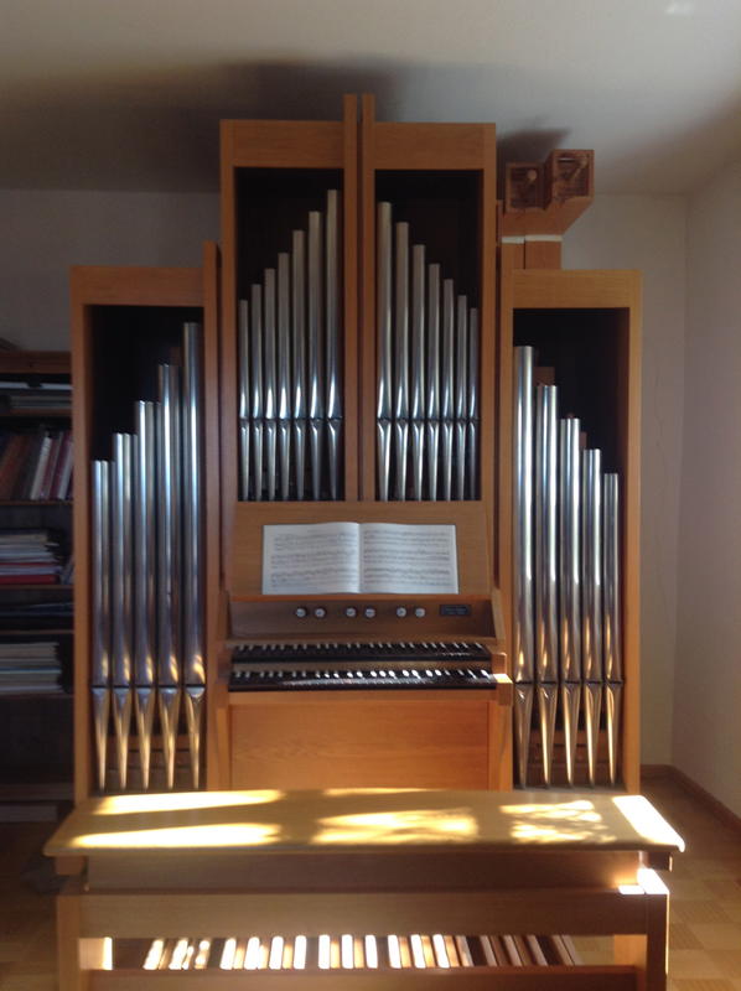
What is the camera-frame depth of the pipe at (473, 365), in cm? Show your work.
Edges: (473, 308), (473, 422)
Physical size across the view ≈ 37.5 cm
Size in pixels = 422 - 308 = 114 px
Focal length ≈ 940 px
Distance from the camera = focal length * physical size / size in pixels = 940 * 37.5 / 114 = 309.2 cm
